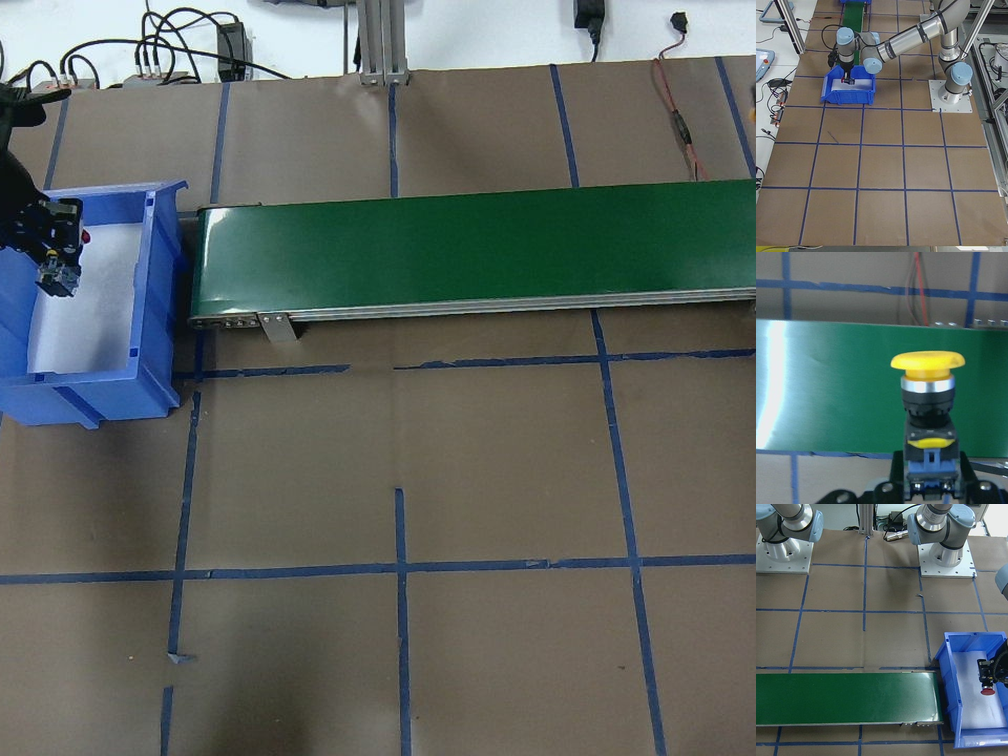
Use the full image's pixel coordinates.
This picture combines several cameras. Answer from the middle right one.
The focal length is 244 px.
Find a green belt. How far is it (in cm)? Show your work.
Location: (821, 389)
Endpoints: (888, 452), (893, 326)
Span in the image = √((893 − 888)² + (452 − 326)²) = 126 px
Physical span ≈ 14.4 cm
Distance from the camera = focal length × physical span ÷ span in the image = 244 × 14.4 ÷ 126 = 27.9 cm
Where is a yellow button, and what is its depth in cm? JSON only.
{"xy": [927, 361], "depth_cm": 12.4}
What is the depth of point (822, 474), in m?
0.378
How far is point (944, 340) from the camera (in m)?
0.257
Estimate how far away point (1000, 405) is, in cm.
27.5
